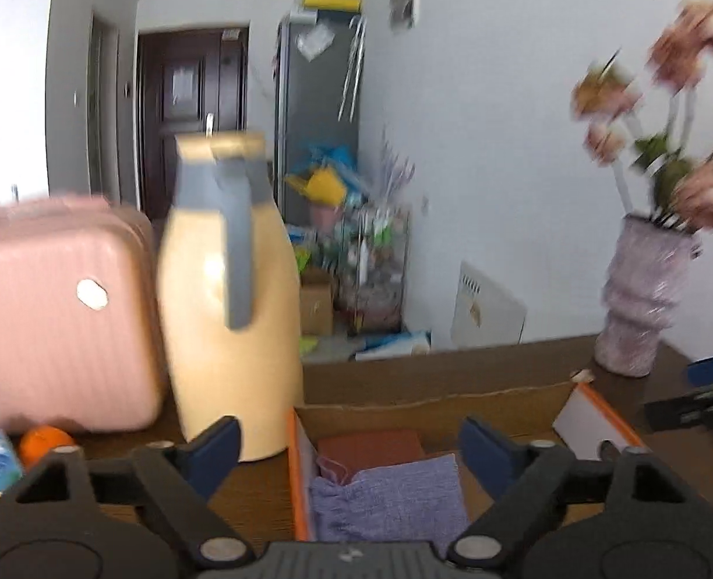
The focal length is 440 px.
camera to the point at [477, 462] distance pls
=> roughly 0.13 metres
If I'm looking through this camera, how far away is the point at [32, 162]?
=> roughly 1.94 metres
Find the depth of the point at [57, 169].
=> roughly 2.19 metres
